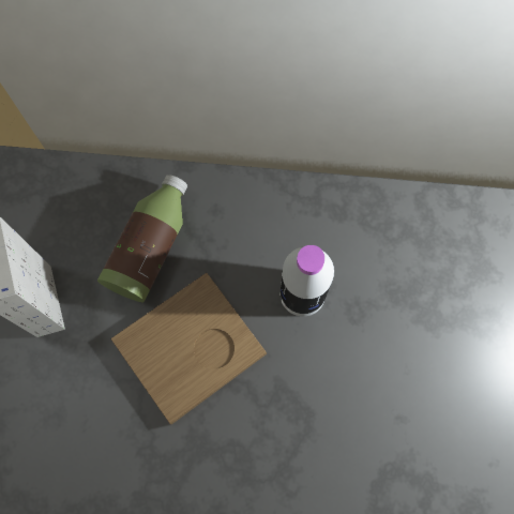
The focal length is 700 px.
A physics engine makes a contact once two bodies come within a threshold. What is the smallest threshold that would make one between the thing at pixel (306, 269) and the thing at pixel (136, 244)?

145 mm.

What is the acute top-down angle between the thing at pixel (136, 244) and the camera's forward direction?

24 degrees.

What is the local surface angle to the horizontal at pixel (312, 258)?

0 degrees.

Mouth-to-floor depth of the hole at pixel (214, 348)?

4 mm.

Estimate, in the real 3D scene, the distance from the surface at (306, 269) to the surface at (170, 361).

225 mm.

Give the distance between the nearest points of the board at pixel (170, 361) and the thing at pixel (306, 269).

54 mm.

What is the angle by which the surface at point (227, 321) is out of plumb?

90 degrees.

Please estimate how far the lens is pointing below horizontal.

73 degrees.

